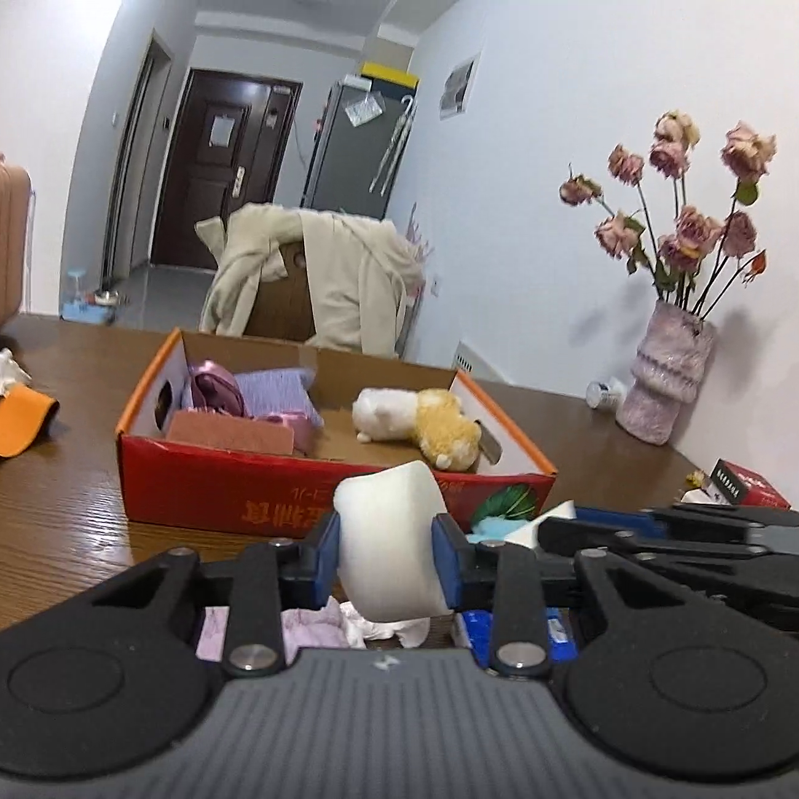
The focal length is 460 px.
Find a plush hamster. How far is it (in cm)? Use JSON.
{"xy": [429, 420], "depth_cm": 45.0}
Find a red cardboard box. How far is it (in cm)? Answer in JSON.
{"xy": [170, 484], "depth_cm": 26.6}
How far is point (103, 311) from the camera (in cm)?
234.9
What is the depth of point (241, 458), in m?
0.271
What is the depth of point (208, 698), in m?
0.048
